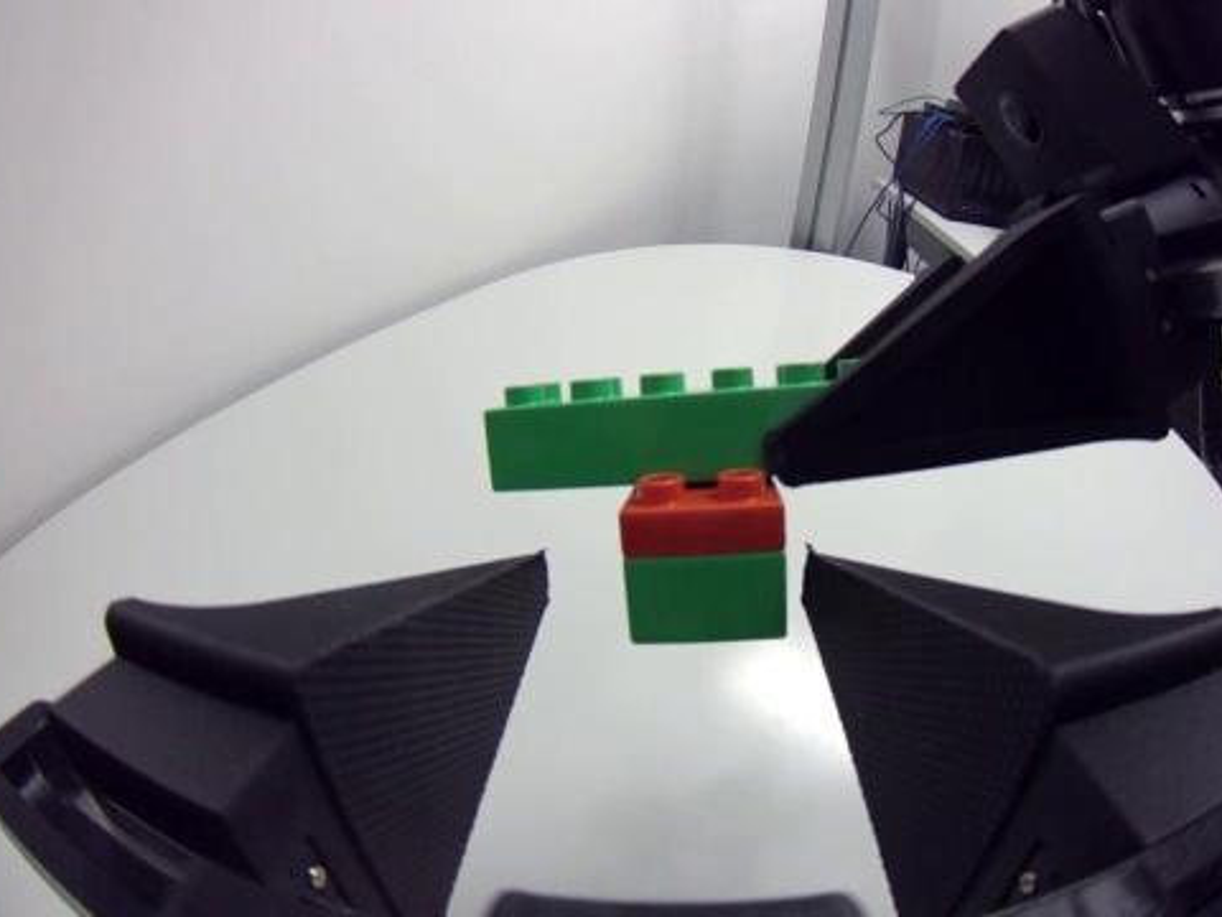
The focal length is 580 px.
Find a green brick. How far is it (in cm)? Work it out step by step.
Pixel: (711, 597)
Edge pixels: (628, 601), (785, 595)
Span in the image = √((785 − 628)² + (601 − 595)²) = 157 px
True span ≈ 3.0 cm
Distance = focal length × true span / span in the image = 580 × 3.0 / 157 = 11.1 cm
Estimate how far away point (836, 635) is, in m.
0.103
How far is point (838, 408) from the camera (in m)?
0.105
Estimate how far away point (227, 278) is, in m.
0.411
